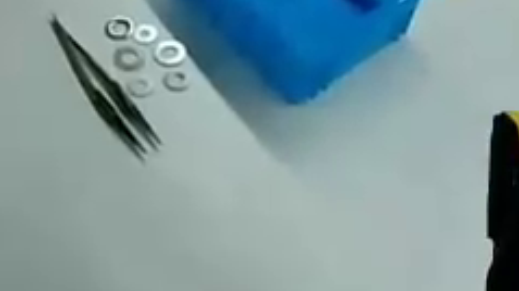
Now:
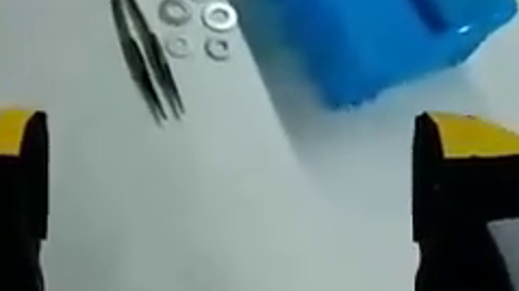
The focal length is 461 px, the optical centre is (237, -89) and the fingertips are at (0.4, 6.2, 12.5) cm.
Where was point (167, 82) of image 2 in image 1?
[138, 121]
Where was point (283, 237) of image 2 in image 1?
[279, 231]
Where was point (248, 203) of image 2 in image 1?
[239, 207]
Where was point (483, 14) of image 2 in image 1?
out of view
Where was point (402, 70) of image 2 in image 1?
[347, 56]
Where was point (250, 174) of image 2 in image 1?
[234, 182]
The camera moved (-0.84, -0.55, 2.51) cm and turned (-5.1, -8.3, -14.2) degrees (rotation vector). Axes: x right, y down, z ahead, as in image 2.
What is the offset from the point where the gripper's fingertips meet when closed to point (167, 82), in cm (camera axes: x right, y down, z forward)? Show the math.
Match in image 1: (138, 121)
Lens distortion: too large to triangulate
Depth by eye ≈ 22.2 cm
Right of the camera ≈ -3.6 cm
Down from the camera ≈ 8.8 cm
From the fingertips = (right, down, depth) - fingertips = (-3.6, 8.8, 22.2) - (0.4, 6.2, 12.5) = (-4.0, 2.6, 9.7) cm
If I closed now, would that point be between the fingertips? no
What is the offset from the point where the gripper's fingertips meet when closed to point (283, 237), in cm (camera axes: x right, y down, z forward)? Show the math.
Match in image 1: (279, 231)
Lens distortion: too large to triangulate
Depth by eye ≈ 16.7 cm
Right of the camera ≈ 2.1 cm
Down from the camera ≈ 14.6 cm
From the fingertips = (right, down, depth) - fingertips = (2.1, 14.6, 16.7) - (0.4, 6.2, 12.5) = (1.7, 8.4, 4.2) cm
If I closed now, would that point be between the fingertips? no
